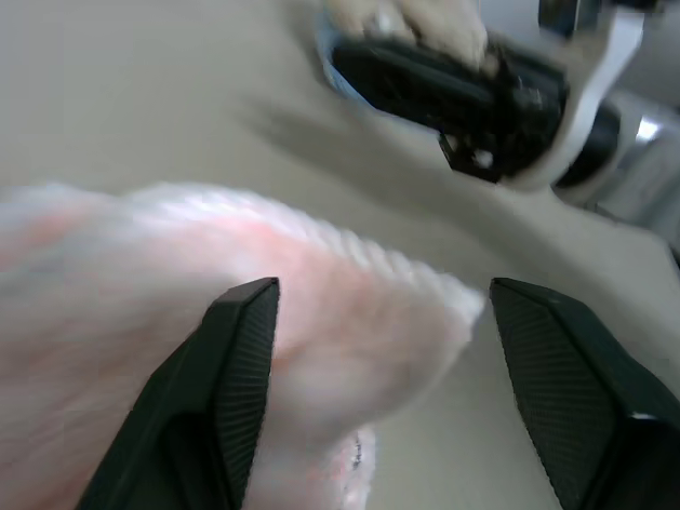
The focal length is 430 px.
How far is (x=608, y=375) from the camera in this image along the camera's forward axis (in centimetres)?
6.3

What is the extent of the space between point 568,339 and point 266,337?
0.06m

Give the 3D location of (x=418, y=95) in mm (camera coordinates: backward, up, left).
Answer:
(-181, 68, -34)

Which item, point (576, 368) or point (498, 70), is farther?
point (498, 70)

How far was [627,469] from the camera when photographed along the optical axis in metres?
0.06

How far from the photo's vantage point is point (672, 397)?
0.06m

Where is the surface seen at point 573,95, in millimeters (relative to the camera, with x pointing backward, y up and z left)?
(-180, 68, -100)

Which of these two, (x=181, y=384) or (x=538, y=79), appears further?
(x=538, y=79)

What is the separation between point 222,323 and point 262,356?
0.01 meters

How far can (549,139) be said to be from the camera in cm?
18.7

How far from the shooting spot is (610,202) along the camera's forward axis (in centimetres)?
21.4

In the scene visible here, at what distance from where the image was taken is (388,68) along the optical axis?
17.6 cm

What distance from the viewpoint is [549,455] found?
0.250 feet

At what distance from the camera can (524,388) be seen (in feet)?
0.28

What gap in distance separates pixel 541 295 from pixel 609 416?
27 mm

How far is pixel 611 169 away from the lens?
0.20 m

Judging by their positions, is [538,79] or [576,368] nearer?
[576,368]

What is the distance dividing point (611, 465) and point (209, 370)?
0.06 meters

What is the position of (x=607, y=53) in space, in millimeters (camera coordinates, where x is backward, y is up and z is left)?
(-175, 84, -111)
